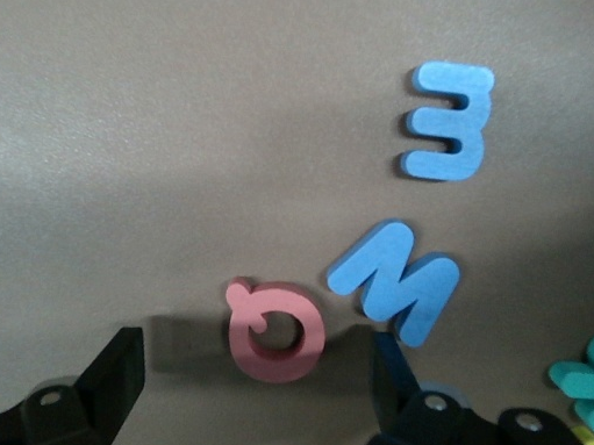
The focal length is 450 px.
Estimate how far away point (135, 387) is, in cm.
14.6
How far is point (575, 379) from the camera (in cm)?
14.8
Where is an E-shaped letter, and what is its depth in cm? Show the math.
Position in the image: (460, 126)
Edges: (409, 116), (482, 127)
Apparent size = sqrt((482 - 409)^2 + (127 - 116)^2) = 74 px
Physical size: about 2.3 cm
Depth = focal length * physical size / apparent size = 450 * 2.3 / 74 = 14.0 cm
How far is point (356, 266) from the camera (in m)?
0.15
